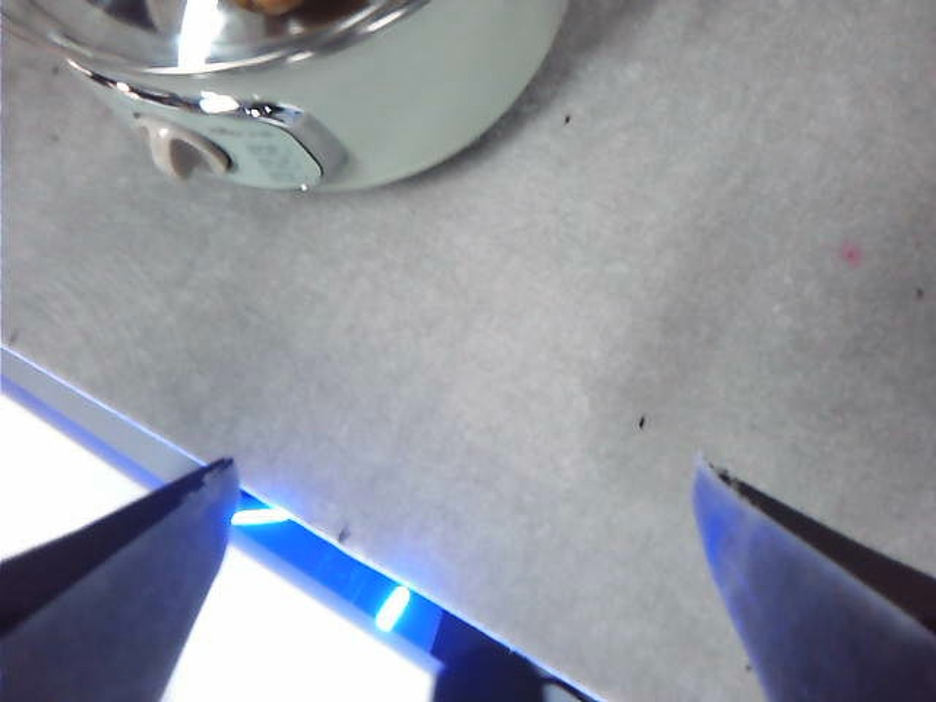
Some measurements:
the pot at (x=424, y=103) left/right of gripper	left
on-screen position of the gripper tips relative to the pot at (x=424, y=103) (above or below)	below
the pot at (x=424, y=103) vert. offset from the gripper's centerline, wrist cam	up by 7 centimetres
